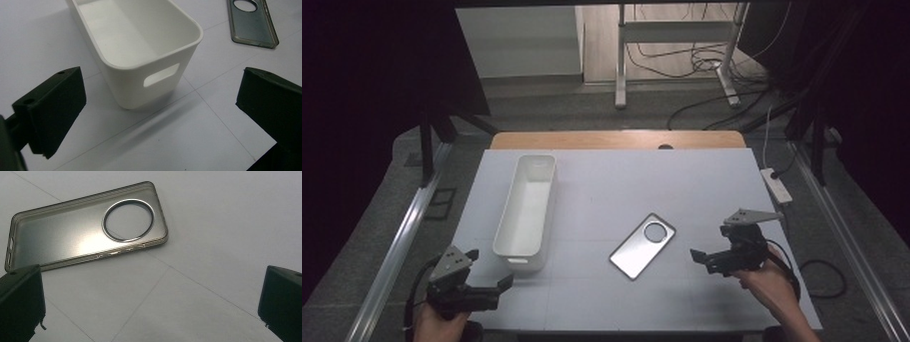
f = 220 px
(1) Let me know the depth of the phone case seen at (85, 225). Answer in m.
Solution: Around 0.234 m
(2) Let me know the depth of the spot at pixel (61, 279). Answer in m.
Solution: Around 0.204 m
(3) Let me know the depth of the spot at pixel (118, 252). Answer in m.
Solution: Around 0.214 m
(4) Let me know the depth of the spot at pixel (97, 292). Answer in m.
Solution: Around 0.196 m
